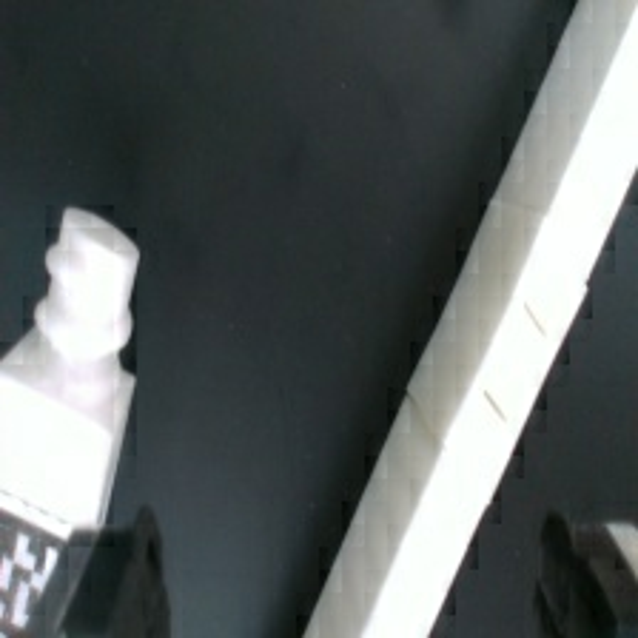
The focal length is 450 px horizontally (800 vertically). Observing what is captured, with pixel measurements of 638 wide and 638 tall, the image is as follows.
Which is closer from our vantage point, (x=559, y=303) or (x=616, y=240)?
(x=559, y=303)

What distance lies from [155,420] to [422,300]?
98 mm

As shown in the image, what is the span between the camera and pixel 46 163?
5.36 inches

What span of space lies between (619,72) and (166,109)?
0.461ft

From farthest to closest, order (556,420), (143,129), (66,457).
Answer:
(556,420) > (143,129) > (66,457)

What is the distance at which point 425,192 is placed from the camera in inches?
6.35

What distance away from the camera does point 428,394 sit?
6.25 inches

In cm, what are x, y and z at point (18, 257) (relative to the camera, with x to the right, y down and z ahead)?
(-9.3, -1.0, 13.8)

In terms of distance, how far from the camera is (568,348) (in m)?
0.182

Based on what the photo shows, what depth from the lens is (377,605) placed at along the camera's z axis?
145 millimetres

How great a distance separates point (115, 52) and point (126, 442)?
71 mm

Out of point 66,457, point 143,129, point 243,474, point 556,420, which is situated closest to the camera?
point 66,457

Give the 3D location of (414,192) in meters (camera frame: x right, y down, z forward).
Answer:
(0.032, -0.024, 0.161)

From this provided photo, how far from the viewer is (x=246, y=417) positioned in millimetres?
159

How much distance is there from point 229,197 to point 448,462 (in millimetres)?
86

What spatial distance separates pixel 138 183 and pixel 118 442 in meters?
0.045

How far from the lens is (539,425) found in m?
0.184

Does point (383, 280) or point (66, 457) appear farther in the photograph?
point (383, 280)

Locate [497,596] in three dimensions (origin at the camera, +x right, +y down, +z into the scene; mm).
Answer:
(73, 67, 191)

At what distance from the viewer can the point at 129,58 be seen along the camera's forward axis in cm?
13.7

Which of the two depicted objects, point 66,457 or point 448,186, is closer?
point 66,457

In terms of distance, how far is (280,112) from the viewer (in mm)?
148

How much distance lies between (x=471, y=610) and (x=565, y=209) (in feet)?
0.334
